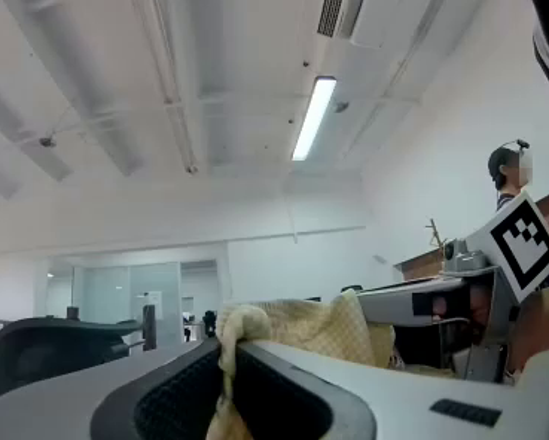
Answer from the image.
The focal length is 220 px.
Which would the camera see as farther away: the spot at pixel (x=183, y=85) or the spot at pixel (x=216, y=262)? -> The farther one is the spot at pixel (x=216, y=262).
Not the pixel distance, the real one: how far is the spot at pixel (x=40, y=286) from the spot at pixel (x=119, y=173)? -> roughly 283 cm
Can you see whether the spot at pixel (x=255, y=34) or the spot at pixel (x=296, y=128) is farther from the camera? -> I think the spot at pixel (x=296, y=128).
